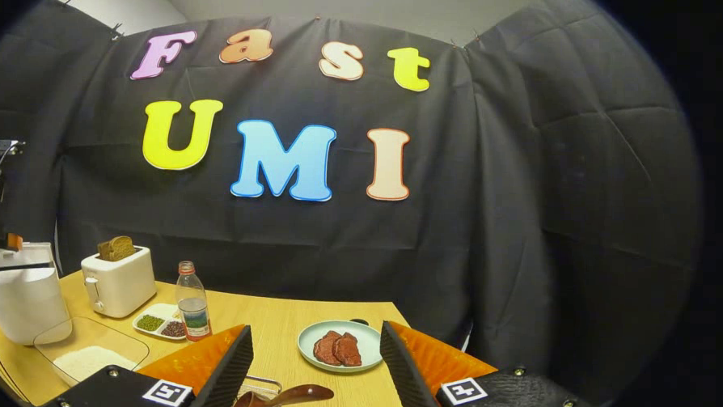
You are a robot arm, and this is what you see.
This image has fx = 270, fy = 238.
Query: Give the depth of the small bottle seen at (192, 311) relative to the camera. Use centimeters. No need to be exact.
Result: 39
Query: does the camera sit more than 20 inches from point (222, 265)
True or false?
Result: True
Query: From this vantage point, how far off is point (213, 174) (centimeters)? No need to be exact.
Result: 86
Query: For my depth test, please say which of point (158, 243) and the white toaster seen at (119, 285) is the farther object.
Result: point (158, 243)
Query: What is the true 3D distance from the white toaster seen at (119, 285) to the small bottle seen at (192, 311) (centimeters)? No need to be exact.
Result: 26
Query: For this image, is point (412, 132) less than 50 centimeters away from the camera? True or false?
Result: False
